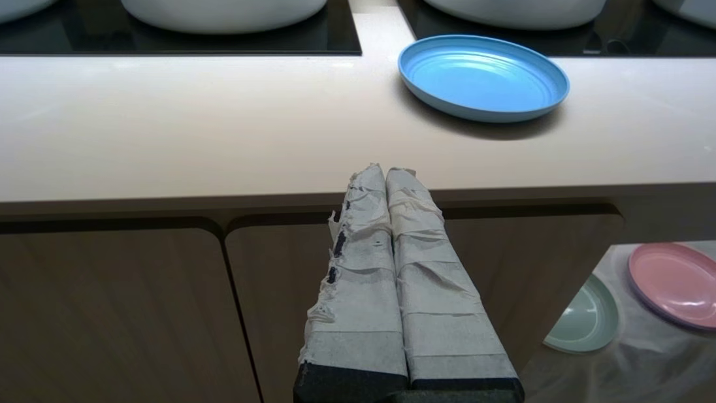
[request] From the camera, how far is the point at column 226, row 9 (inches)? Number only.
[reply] 21.6
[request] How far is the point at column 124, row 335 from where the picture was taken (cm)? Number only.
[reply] 47.6
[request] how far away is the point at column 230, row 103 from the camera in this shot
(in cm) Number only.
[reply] 46.9
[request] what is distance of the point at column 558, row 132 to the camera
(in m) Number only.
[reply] 0.457
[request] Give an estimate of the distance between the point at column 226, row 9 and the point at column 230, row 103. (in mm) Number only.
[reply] 165
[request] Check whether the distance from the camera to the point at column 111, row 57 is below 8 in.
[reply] No.
